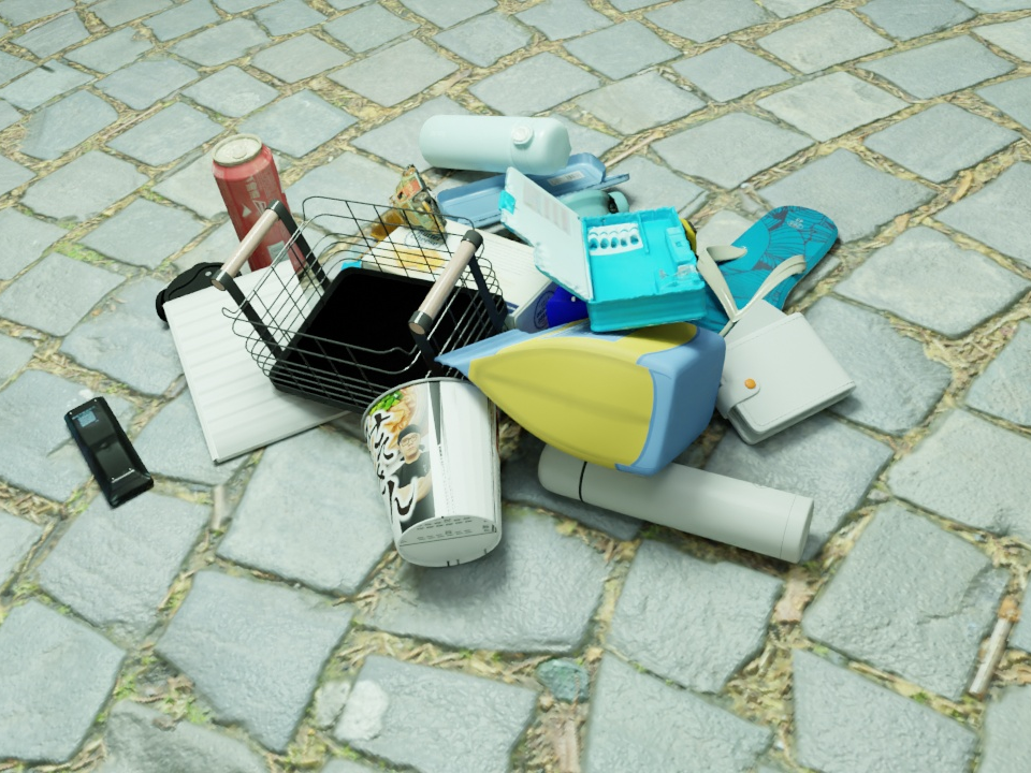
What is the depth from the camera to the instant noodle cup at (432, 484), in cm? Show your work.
Edge pixels: (432, 377), (432, 567)
Physical size across the view ≈ 16.0 cm
Apparent size = 567 - 377 = 190 px
Focal length ≈ 990 px
Distance = focal length × physical size / apparent size = 990 × 16.0 / 190 = 83.4 cm
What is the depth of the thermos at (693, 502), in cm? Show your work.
Edge pixels: (538, 462), (808, 532)
Physical size across the view ≈ 23.1 cm
Apparent size = √((808 - 538)² + (532 - 462)²) = 279 px
Distance = focal length × physical size / apparent size = 990 × 23.1 / 279 = 82.0 cm
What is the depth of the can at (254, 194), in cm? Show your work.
Edge pixels: (249, 133), (295, 270)
Physical size across the view ≈ 16.0 cm
Apparent size = √((295 - 249)² + (270 - 133)²) = 145 px
Distance = focal length × physical size / apparent size = 990 × 16.0 / 145 = 109.2 cm
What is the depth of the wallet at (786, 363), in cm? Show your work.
Edge pixels: (757, 302), (835, 403)
Physical size across the view ≈ 11.6 cm
Apparent size = √((835 - 757)² + (403 - 302)²) = 128 px
Distance = focal length × physical size / apparent size = 990 × 11.6 / 128 = 89.7 cm
